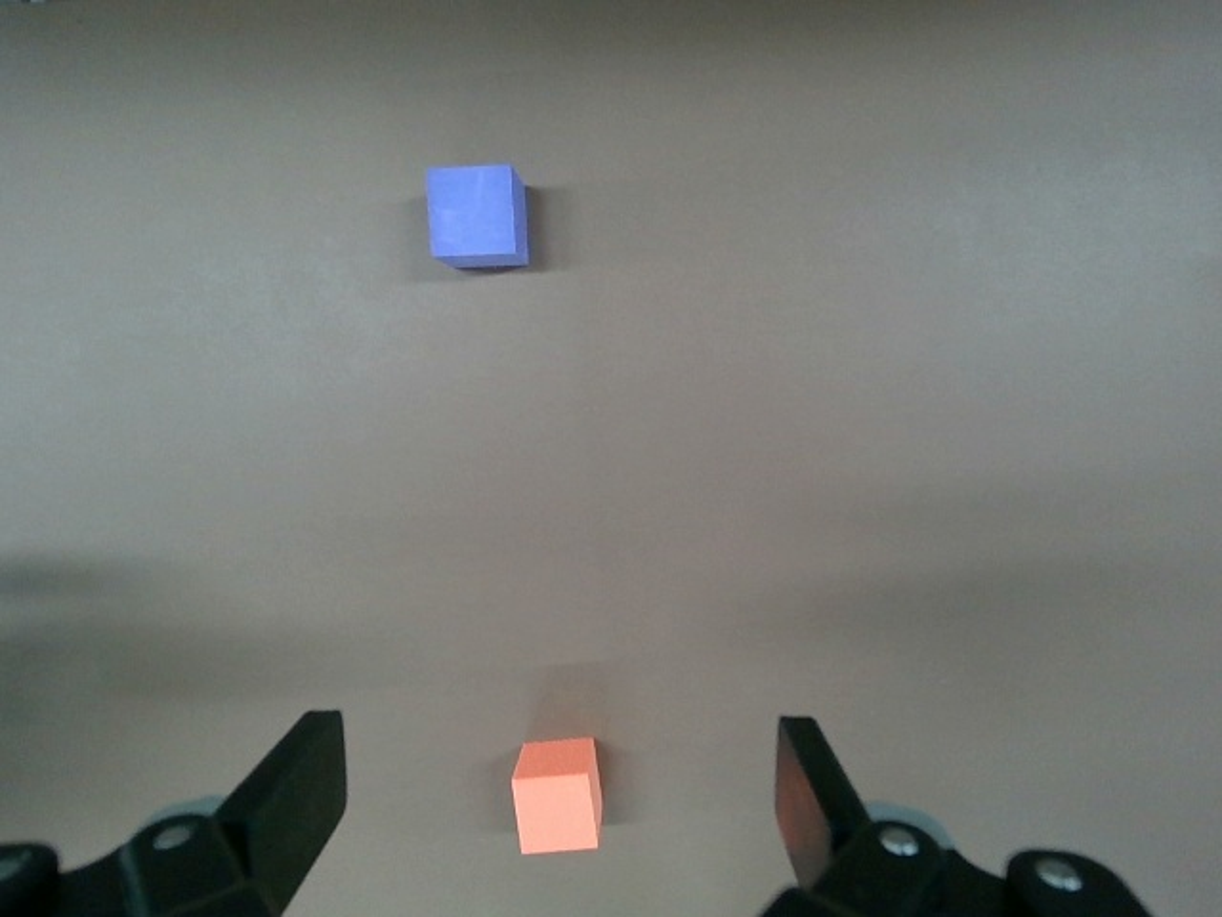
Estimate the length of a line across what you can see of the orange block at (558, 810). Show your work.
Actual size ≈ 8.5 cm
Edges: (553, 739), (561, 851)
Size in pixels = √((561 - 553)² + (851 - 739)²) = 112 px
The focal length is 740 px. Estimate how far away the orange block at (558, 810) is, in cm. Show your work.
Depth = focal length × actual size / size in pixels = 740 × 8.5 / 112 = 56.2 cm
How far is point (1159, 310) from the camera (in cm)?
56.4
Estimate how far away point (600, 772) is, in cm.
62.6
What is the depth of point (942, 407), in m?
0.578
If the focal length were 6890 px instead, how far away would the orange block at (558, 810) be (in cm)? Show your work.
Depth = focal length × actual size / size in pixels = 6890 × 8.5 / 112 = 522.9 cm
